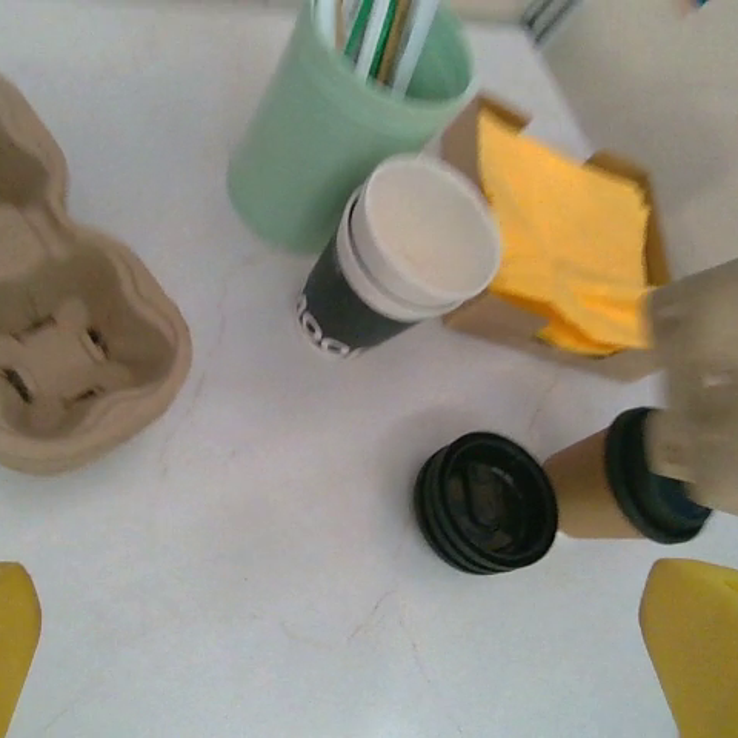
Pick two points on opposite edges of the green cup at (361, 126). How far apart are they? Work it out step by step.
Real span ≈ 9.2 cm
Opposite edges: (271, 84), (410, 150)
Apparent span = √((410 - 271)² + (150 - 84)²) = 154 px
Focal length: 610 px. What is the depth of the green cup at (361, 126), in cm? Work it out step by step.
Depth = focal length × real span / apparent span = 610 × 9.2 / 154 = 36.4 cm
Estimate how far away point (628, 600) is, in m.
0.46
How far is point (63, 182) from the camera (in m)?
0.31
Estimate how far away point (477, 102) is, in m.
0.52
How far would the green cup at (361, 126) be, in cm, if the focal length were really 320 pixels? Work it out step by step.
Depth = focal length × real span / apparent span = 320 × 9.2 / 154 = 19.1 cm
